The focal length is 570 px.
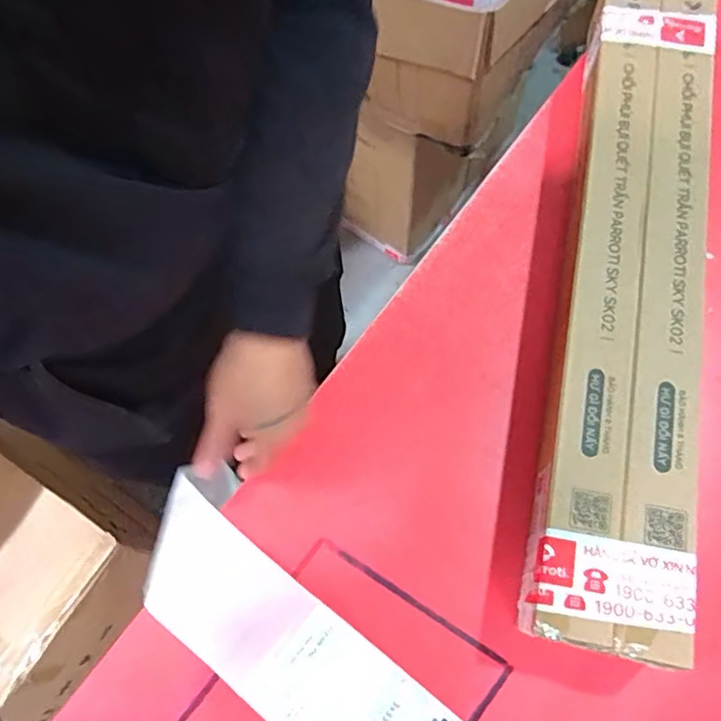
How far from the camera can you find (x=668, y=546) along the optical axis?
0.420m

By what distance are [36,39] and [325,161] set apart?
21.3 centimetres

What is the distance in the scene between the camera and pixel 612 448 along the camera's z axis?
18.08 inches

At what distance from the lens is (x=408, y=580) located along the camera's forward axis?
0.488 meters

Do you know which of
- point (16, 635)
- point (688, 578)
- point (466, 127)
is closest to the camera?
point (688, 578)

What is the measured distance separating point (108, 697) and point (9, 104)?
45.9 cm

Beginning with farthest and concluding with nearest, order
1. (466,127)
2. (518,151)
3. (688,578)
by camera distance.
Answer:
(466,127) → (518,151) → (688,578)

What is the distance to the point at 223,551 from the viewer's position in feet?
1.643

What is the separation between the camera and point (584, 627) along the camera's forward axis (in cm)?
40.3

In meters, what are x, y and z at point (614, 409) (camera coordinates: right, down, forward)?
(0.209, 0.043, 0.467)

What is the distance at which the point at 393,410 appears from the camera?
1.819 feet

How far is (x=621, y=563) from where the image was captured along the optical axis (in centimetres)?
42.0

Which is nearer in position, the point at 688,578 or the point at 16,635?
the point at 688,578

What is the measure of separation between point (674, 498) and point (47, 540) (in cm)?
78.4

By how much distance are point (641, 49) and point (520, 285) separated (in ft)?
0.859

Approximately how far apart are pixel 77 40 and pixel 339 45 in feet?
0.644

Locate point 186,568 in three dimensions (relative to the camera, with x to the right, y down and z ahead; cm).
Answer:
(-15.6, 18.9, 49.6)

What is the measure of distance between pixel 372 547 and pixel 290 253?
26.6cm

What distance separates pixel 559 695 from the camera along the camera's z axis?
1.457 ft

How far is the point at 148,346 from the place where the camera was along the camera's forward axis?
1.449 feet

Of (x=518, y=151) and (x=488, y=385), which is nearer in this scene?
(x=488, y=385)

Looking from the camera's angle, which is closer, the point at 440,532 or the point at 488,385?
the point at 440,532

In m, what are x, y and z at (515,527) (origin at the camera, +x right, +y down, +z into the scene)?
(0.139, 0.152, 0.498)
